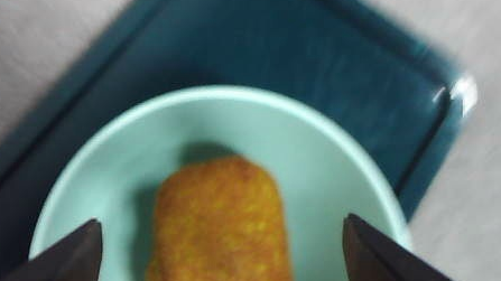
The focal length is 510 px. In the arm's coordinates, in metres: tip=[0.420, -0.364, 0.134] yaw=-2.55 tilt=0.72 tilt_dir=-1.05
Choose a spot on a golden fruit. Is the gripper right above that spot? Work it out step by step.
Golden fruit: pixel (219, 256)
Going straight down, the gripper lands at: (217, 252)
Gap right in the picture ≈ 0.000 m
Gap up in the picture ≈ -0.001 m
Picture right, in the arm's axes = (cos(yaw), sin(yaw)) = (cos(-2.55), sin(-2.55)) = (-0.830, -0.558)
Picture up, in the arm's axes = (-sin(yaw), cos(yaw)) = (0.558, -0.830)
Move = gap right × picture right + gap up × picture up = 0.000 × (-0.830, -0.558) + (-0.001) × (0.558, -0.830) = (-0.001, 0.001) m
Target = tip + move = (0.420, -0.364) + (-0.001, 0.001) = (0.419, -0.363) m
Length of the move = √((-0.001)² + 0.001²) = 0.001 m
Lined up (within 0.02 m)? 0.001 < 0.02, so yes
